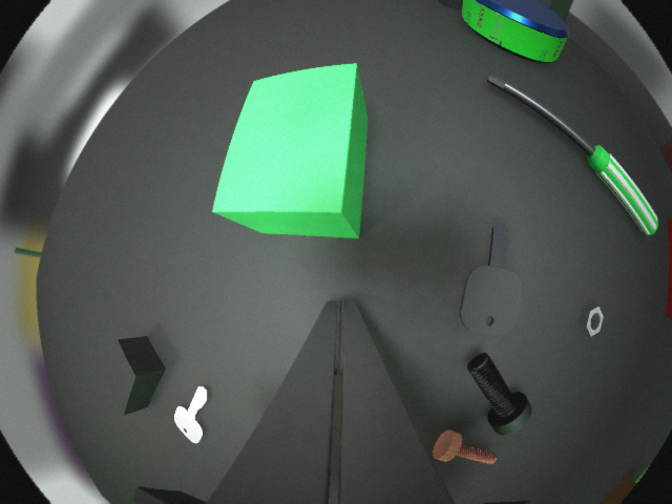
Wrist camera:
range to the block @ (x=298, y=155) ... 0.069 m
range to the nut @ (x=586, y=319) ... 0.062 m
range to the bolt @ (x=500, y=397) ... 0.063 m
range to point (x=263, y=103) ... 0.078 m
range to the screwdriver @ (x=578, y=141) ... 0.068 m
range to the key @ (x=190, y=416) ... 0.102 m
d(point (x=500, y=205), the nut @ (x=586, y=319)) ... 0.072 m
